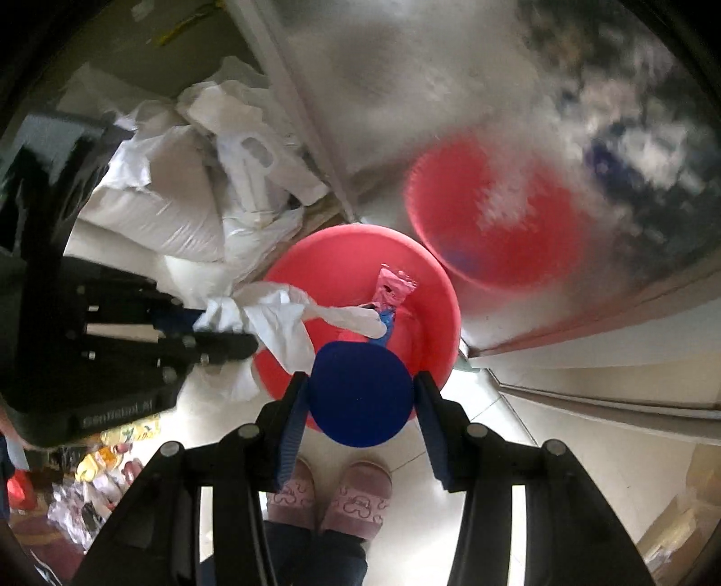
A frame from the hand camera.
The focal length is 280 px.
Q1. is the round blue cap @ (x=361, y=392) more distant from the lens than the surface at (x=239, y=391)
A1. no

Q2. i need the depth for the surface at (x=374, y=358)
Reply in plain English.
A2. The camera is separated from the surface at (x=374, y=358) by 4.1 inches.

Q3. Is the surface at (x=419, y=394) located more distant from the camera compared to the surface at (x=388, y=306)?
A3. no

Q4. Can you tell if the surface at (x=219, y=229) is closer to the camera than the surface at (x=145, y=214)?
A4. no

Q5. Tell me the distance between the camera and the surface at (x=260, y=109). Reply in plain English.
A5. From the lens, the surface at (x=260, y=109) is about 10.0 inches away.

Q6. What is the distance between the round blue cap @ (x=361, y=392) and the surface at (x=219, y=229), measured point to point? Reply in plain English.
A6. A straight line from the round blue cap @ (x=361, y=392) to the surface at (x=219, y=229) would be 15.0 inches long.

